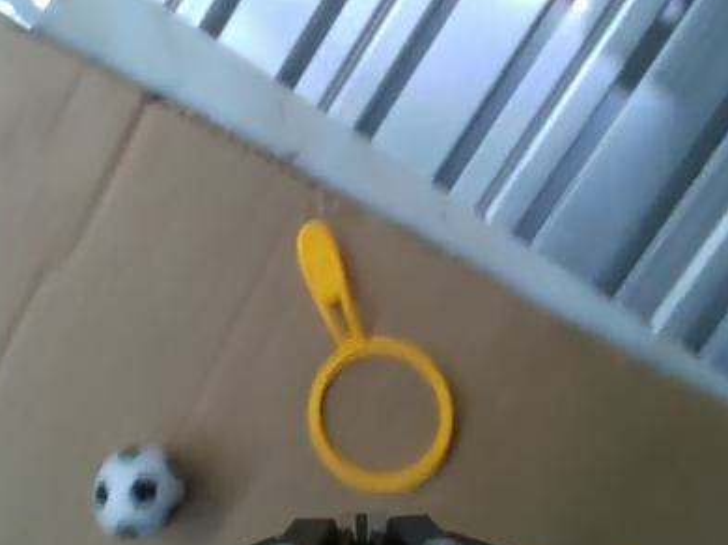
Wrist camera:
Side to side, the width of the ball is about 35 mm.
Taking depth into account, the handle at (320, 258) and the ball at (140, 482) are 113 mm apart.
